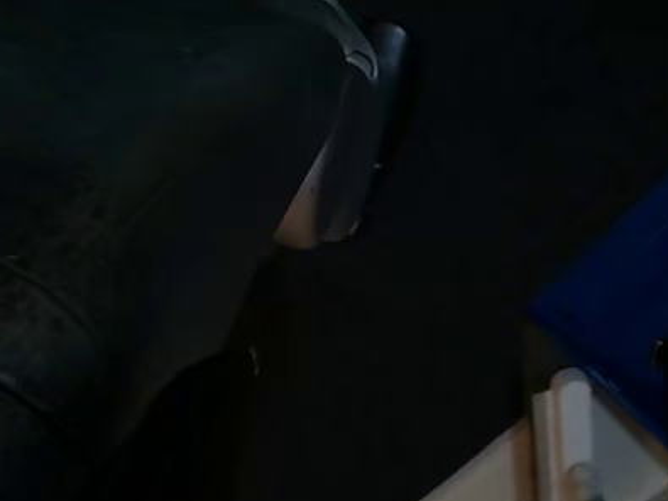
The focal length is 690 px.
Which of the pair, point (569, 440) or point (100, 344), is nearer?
point (100, 344)

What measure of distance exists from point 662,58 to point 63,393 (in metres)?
0.650

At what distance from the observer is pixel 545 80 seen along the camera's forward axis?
630mm

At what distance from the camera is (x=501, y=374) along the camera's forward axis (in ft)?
2.456

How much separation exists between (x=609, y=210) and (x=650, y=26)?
0.581ft

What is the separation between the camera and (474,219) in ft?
2.256

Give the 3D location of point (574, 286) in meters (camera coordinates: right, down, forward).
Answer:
(0.251, 0.038, 0.697)

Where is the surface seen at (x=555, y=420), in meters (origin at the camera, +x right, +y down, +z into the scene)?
(0.195, 0.150, 0.589)

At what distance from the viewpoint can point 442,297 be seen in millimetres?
725

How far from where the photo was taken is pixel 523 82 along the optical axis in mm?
633

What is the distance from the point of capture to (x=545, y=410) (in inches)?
23.49

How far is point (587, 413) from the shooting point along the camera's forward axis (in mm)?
581

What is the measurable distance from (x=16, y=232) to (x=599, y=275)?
675 millimetres

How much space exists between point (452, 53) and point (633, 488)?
0.525m

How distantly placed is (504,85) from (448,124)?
0.210 feet

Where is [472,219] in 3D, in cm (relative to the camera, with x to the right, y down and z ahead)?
(14.1, -3.2, 68.8)

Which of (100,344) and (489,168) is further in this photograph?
(489,168)

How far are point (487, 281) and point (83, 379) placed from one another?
2.131 ft

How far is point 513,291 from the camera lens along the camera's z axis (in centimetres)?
71.0

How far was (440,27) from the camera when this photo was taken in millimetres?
626
